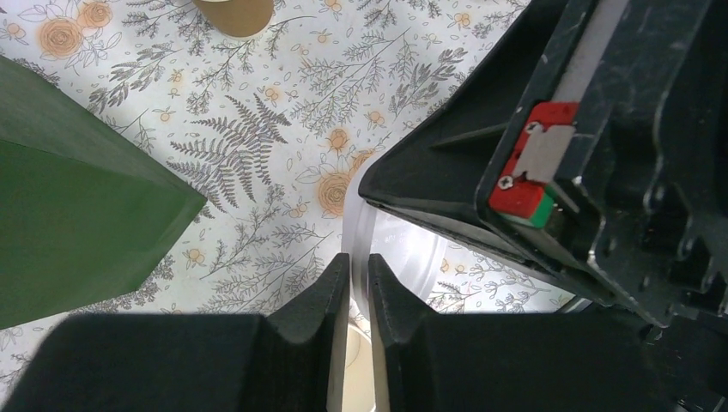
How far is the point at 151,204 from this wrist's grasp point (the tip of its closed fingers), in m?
0.19

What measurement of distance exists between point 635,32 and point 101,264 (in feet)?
1.03

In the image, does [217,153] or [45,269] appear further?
[217,153]

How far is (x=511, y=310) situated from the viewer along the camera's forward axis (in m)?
0.38

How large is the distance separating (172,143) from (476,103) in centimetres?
34.3

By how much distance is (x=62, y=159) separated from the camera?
167 millimetres

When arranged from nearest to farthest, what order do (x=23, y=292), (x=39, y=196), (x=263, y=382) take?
1. (x=263, y=382)
2. (x=39, y=196)
3. (x=23, y=292)

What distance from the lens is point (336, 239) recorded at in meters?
0.37

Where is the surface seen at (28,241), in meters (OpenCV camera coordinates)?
(-0.167, 0.016, 0.181)

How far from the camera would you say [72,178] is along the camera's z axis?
18.1 cm

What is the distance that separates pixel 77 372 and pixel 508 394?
3.6cm

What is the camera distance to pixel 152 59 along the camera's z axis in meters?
0.37

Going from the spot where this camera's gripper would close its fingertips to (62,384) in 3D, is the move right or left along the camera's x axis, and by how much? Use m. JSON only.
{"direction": "left", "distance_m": 0.023}

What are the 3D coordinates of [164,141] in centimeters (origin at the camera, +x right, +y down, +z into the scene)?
(-20.0, -6.8, 36.4)

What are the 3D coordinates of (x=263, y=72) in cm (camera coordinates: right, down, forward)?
(-10.4, -14.0, 37.5)

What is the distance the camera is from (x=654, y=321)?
0.08 m

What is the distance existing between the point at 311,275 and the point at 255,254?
0.06 m

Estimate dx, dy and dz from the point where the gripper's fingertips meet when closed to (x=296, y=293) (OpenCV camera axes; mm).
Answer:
(-67, 64, 219)

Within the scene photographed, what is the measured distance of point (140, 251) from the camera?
0.30 metres

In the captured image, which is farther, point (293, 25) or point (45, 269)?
point (293, 25)

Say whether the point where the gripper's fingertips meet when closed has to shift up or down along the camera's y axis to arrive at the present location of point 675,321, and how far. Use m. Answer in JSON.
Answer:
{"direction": "down", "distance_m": 0.066}

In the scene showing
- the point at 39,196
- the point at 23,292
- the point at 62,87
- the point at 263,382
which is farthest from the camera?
the point at 62,87

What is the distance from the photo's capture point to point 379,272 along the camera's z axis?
11.8 centimetres

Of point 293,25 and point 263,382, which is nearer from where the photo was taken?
point 263,382

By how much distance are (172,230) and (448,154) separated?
0.998 feet

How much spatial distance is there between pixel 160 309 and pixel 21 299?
0.516ft

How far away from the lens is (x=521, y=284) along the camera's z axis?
0.39 metres
